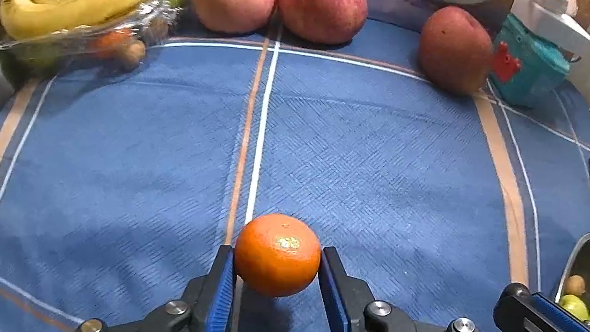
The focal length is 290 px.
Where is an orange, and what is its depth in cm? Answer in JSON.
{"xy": [278, 252], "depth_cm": 10.9}
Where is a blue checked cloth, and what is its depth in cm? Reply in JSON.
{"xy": [104, 191], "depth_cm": 16.0}
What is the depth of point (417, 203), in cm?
17.1
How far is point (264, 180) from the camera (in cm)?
17.3
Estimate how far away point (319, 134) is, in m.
0.19
